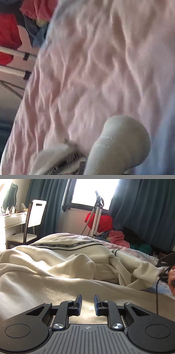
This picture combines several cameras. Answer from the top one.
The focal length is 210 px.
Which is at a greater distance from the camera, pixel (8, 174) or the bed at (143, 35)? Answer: Pixel (8, 174).
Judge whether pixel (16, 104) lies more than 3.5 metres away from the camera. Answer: No.
